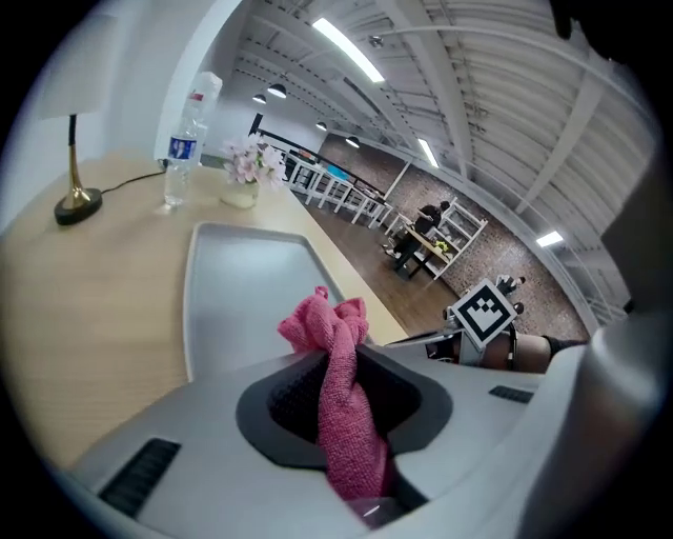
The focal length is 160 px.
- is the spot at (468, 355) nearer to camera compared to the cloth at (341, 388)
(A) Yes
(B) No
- B
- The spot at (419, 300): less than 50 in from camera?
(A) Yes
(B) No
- B
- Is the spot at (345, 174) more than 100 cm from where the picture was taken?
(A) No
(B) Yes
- B
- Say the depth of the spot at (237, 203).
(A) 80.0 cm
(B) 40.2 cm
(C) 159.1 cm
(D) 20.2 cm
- B
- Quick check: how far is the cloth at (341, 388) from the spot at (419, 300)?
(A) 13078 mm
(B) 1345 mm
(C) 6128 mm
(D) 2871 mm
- D
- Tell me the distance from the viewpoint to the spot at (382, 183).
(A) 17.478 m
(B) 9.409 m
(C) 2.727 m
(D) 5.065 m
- D
